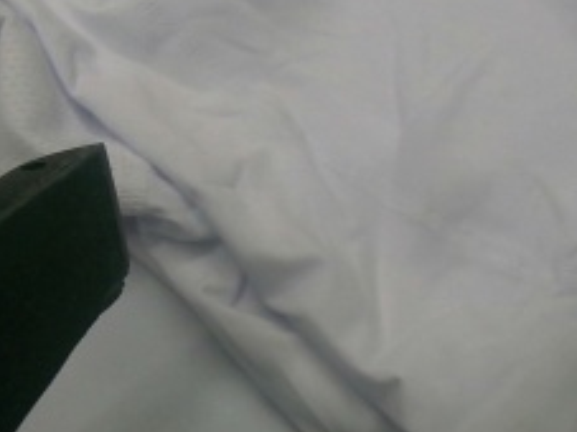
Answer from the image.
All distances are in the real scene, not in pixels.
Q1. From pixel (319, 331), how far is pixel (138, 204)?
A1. Roughly 2.1 in in a straight line.

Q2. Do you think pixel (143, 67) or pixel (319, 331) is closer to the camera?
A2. The nearer one is pixel (319, 331).

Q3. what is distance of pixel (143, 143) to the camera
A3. Somewhere near 5.9 in.

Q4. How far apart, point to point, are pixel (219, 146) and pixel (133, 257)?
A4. It comes to 1.6 in.

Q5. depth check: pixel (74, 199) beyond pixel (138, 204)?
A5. nope

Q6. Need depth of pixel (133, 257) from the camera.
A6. 6.3 in or so.

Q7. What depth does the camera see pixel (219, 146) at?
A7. Close to 6.2 in.

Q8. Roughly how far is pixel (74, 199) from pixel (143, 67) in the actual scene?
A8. About 3.8 in.

